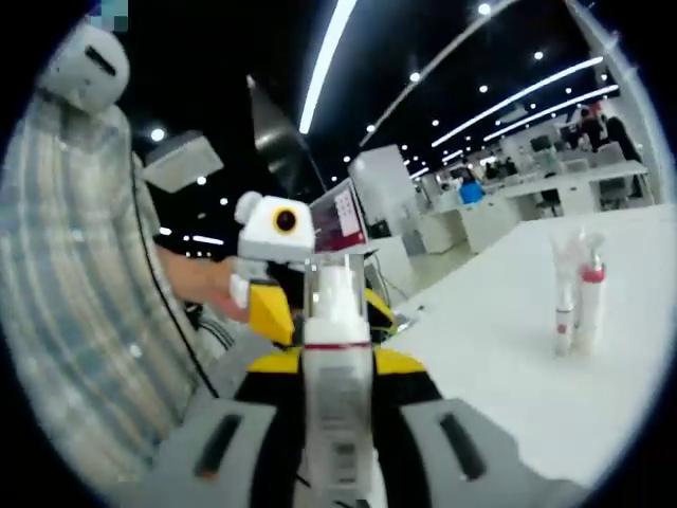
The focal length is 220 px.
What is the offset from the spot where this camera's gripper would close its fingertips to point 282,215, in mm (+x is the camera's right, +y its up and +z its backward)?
(-67, 92, -87)

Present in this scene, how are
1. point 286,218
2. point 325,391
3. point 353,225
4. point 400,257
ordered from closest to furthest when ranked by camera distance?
point 325,391
point 286,218
point 353,225
point 400,257

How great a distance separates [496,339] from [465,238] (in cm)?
394.1

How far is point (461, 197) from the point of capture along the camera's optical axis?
281.2cm

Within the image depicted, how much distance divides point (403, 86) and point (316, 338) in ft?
12.617

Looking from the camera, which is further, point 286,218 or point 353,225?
point 353,225

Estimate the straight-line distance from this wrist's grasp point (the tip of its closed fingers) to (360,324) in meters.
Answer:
0.046

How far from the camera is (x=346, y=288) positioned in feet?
0.307

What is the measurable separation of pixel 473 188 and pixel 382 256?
1.796 m

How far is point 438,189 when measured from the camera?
16.113 feet

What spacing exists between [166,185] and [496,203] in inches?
171.64

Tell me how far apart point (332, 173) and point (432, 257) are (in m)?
3.505

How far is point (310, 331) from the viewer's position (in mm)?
91

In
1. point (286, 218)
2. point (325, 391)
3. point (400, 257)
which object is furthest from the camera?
point (400, 257)

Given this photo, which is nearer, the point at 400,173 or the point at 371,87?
the point at 371,87

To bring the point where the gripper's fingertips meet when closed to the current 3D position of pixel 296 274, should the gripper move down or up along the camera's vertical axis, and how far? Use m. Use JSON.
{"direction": "up", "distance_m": 0.034}

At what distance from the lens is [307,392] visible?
8.1 centimetres

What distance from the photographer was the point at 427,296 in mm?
625

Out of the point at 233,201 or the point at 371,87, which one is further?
the point at 233,201

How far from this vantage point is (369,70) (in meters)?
2.252

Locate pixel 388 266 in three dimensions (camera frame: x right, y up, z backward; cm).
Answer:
(50.0, -14.0, -218.1)

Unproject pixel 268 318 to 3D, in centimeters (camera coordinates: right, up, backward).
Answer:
(-4.0, -3.7, -11.8)

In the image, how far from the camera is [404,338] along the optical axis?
463mm

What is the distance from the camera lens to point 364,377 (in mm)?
83

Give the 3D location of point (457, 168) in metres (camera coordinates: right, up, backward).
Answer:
(2.824, 1.985, -4.468)

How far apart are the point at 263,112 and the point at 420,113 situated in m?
4.469

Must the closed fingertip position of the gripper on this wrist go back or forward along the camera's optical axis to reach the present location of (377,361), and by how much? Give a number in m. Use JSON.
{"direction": "back", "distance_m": 0.038}
